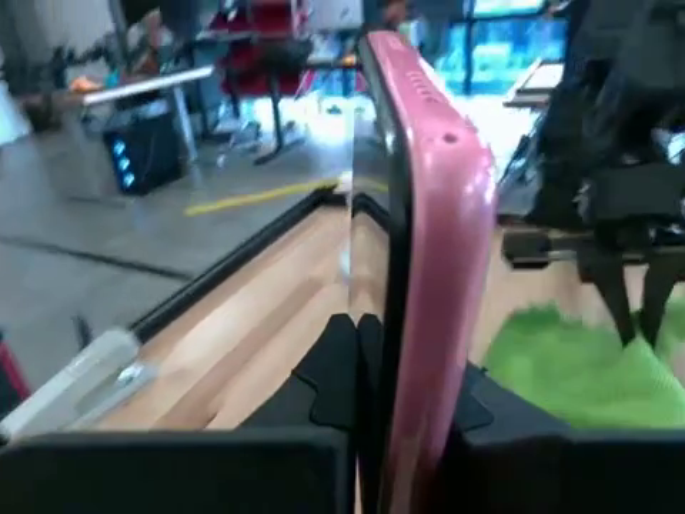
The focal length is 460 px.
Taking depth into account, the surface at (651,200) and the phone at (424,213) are 0.3 m apart.
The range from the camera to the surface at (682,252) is 0.3 m.
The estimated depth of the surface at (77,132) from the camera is 3.4 m.
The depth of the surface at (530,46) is 4.2 m.
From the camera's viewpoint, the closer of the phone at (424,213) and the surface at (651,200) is the phone at (424,213).
